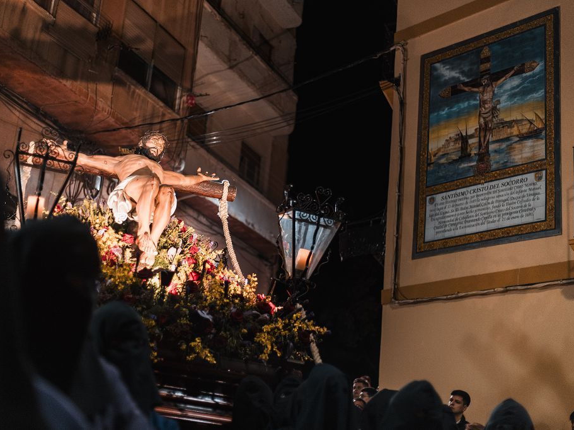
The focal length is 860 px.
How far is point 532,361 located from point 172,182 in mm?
4540

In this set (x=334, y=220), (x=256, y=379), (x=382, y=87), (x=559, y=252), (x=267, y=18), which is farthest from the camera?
(x=267, y=18)

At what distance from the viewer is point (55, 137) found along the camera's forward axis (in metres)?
11.7

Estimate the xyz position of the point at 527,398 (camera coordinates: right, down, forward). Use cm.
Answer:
(271, 207, 969)

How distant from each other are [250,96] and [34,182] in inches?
297

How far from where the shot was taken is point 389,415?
3781 mm

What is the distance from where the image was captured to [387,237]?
39.1 ft

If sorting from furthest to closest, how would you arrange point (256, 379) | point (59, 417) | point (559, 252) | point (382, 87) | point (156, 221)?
1. point (382, 87)
2. point (559, 252)
3. point (156, 221)
4. point (256, 379)
5. point (59, 417)

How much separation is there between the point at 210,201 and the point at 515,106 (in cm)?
739

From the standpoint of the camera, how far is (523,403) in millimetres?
9678

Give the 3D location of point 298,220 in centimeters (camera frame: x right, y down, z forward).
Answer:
(9, 4, 670)

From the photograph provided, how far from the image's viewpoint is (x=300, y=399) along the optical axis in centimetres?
419

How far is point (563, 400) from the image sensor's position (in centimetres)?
940

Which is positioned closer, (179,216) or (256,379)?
(256,379)

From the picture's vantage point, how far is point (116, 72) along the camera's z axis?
1347 cm

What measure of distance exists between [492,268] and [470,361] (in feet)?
3.76

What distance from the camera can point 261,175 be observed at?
20.2 meters

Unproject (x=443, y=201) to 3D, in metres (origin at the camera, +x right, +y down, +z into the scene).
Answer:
(2.05, -0.17, 11.25)

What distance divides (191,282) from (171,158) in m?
9.61

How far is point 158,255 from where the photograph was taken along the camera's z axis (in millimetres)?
7159

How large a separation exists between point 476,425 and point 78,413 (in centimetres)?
652

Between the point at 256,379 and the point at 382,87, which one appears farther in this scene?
the point at 382,87
